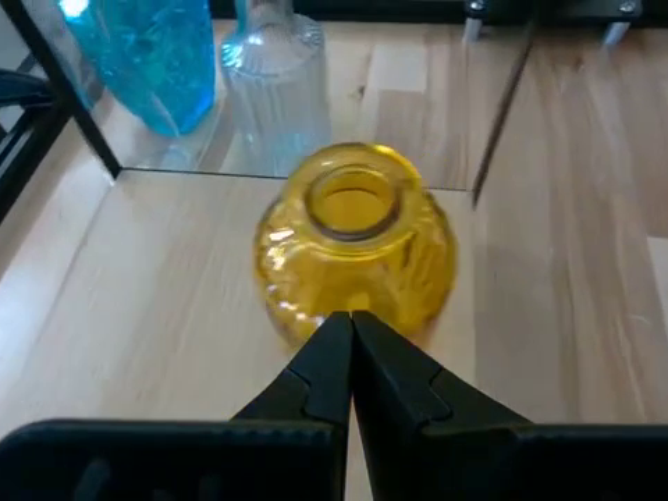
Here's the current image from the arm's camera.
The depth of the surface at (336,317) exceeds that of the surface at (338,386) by 1.2 inches.
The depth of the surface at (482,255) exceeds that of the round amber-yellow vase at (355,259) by 5.7 inches.
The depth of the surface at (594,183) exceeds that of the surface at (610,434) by 10.0 inches.
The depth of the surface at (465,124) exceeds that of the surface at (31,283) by 2.1 inches.
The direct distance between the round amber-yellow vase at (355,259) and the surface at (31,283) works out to 9.7 inches.
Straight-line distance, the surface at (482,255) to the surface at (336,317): 7.4 inches.
